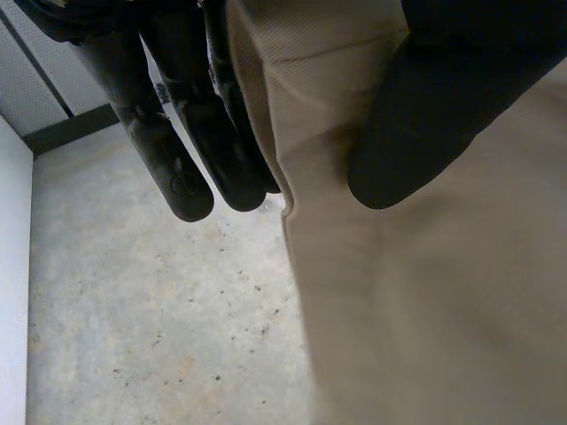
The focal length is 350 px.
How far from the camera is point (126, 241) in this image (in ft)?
2.68

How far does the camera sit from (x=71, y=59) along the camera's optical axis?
109.8cm

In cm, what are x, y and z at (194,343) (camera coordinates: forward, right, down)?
(60.6, -15.7, 22.3)

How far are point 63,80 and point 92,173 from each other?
34.6 centimetres

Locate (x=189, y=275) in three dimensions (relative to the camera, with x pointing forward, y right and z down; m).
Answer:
(0.712, -0.195, 0.124)

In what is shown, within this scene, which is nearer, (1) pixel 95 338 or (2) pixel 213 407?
(2) pixel 213 407

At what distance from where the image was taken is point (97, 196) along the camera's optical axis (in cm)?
96.9

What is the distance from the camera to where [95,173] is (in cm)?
104.4

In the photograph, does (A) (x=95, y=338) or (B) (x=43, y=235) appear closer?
(A) (x=95, y=338)

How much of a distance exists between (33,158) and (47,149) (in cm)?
5.5

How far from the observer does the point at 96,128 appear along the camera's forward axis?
3.971 ft

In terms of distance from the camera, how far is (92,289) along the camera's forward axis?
732 millimetres

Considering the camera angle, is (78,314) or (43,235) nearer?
(78,314)

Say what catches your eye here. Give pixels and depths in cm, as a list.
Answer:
- speckled grey floor [160, 328]: 63.8 cm

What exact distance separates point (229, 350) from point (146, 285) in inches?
9.65

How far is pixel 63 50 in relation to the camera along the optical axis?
3.523 ft

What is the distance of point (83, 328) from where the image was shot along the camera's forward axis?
2.193 feet

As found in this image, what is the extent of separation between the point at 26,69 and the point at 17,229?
21.58 inches
